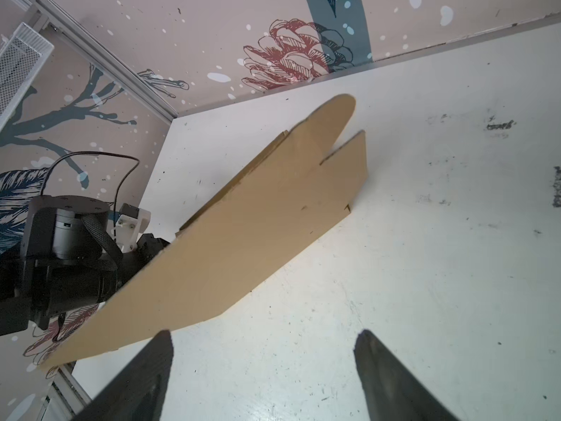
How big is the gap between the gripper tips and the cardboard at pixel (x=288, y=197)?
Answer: ~168 mm
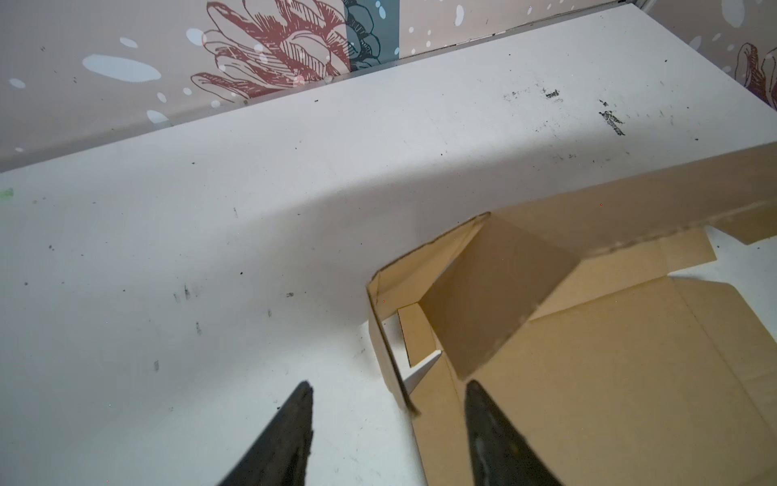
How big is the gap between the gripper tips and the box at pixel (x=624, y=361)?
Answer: ~285 mm
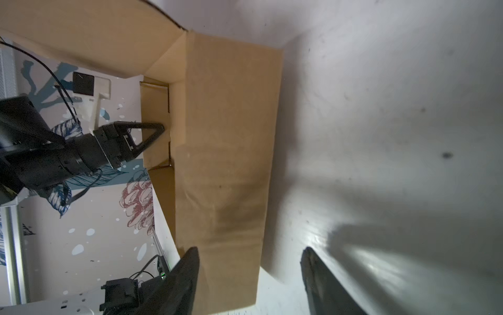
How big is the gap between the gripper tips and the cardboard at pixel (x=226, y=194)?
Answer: ~34 mm
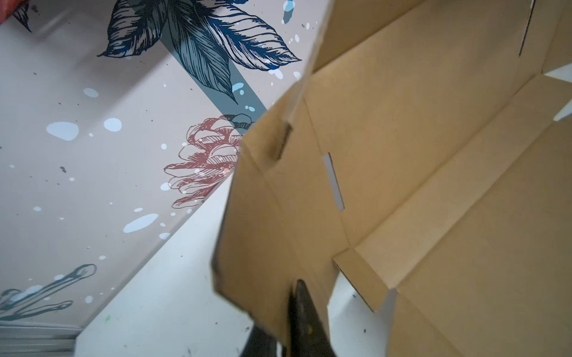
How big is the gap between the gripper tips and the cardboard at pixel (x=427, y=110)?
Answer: ~180 mm
